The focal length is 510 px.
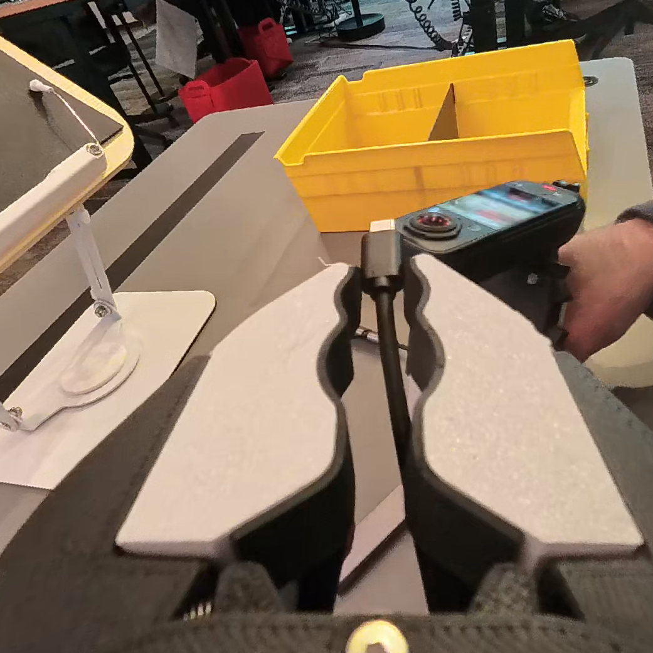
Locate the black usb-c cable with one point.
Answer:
[390, 355]

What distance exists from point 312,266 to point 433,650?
497mm

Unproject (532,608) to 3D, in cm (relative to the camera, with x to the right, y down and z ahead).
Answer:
(2.3, 3.1, 5.5)

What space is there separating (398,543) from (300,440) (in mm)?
259

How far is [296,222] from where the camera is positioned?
61.1 centimetres

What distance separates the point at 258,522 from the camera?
6.7cm

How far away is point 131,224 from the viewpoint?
0.743 meters

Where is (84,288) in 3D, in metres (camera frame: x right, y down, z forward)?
(-0.287, -0.048, 0.648)

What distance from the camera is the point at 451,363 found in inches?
3.51

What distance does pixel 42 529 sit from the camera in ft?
0.230

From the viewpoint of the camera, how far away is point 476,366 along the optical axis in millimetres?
88

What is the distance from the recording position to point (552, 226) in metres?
0.231

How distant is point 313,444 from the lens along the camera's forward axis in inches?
3.04
